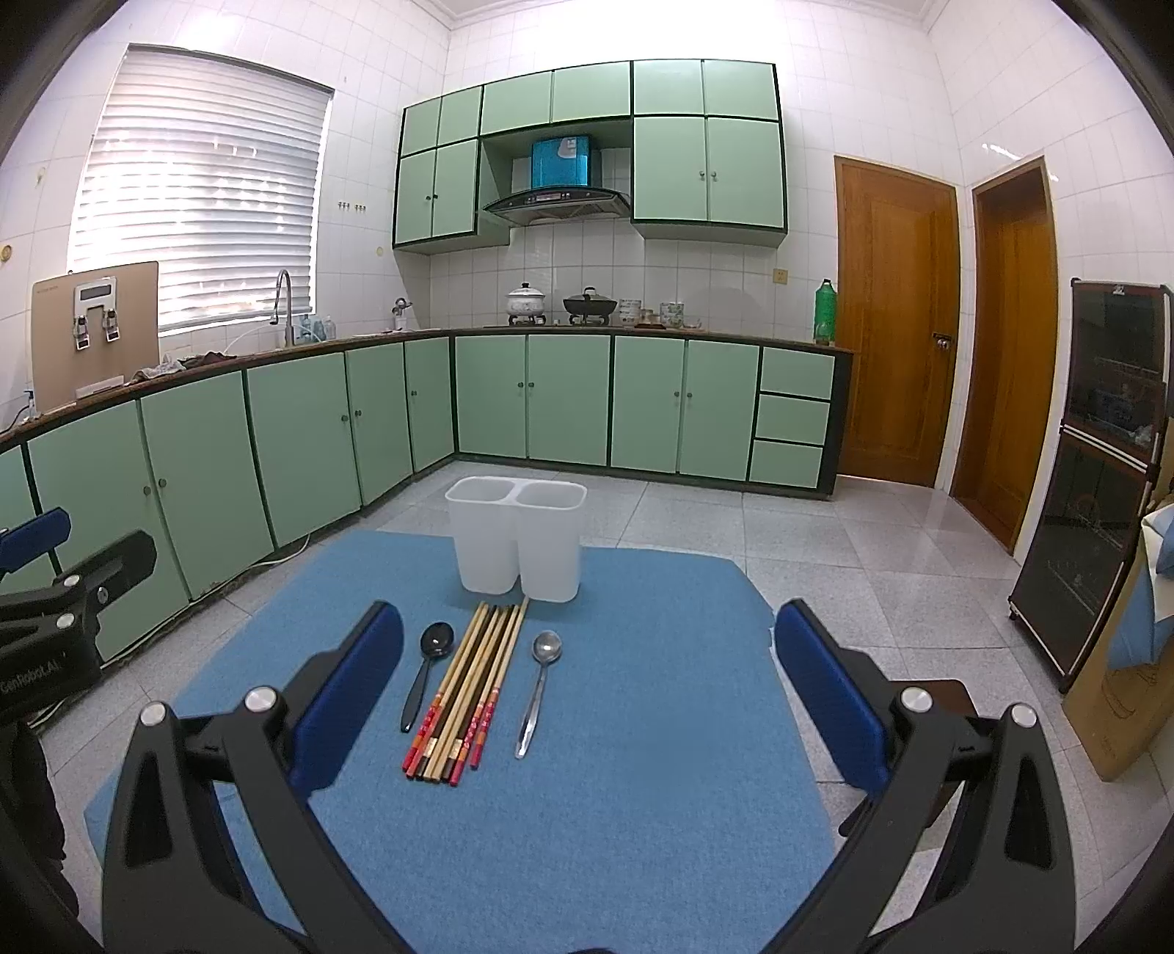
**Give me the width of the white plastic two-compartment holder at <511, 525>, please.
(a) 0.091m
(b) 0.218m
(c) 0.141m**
c

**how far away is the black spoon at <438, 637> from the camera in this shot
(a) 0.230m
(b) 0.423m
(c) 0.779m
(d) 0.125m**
b

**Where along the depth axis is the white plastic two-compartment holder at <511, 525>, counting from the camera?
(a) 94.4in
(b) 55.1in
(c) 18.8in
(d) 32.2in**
c

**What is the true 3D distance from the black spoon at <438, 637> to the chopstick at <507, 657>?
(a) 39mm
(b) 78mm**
b

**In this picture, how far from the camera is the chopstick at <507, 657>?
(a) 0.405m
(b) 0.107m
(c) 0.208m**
a

